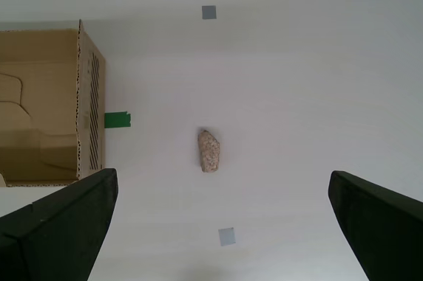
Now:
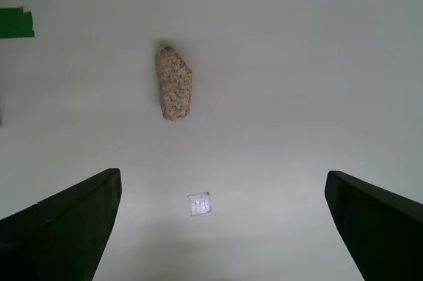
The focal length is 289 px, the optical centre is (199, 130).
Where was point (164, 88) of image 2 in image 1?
[203, 153]
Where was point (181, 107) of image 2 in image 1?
[213, 163]
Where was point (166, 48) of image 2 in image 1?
[204, 131]
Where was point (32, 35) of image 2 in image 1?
[129, 126]
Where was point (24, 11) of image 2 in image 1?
[127, 113]
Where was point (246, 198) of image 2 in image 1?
[260, 233]
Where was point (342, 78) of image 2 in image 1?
[318, 148]
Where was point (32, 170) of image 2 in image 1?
[119, 207]
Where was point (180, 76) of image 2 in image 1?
[212, 145]
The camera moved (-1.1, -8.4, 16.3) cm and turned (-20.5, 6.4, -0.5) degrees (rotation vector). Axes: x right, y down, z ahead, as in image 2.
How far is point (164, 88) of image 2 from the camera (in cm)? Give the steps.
Same point in image 1: (203, 153)
Lens distortion: small
Without the rotation = (203, 153) rotated by (20.5, -6.4, 0.5) degrees = (170, 47)
Parallax in y = 47 - 88 = -41 px
Pixels from centre = 47 - 130 = -83 px
Depth = (focal length × move down - pixels from centre × move ahead) / parallax = (289 × (-8.4) - (-83) × 16.3) / (-41) = (-2427.6 - (-1352.9)) / (-41) = -1074.7 / (-41) = 26.2 cm
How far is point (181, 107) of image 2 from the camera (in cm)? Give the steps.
Same point in image 1: (213, 163)
Lens distortion: small
Without the rotation = (213, 163) rotated by (20.5, -6.4, 0.5) degrees = (180, 58)
Parallax in y = 58 - 107 = -49 px
Pixels from centre = 58 - 130 = -72 px
Depth = (focal length × move down - pixels from centre × move ahead) / parallax = (289 × (-8.4) - (-72) × 16.3) / (-49) = (-2427.6 - (-1173.6)) / (-49) = -1254 / (-49) = 25.6 cm
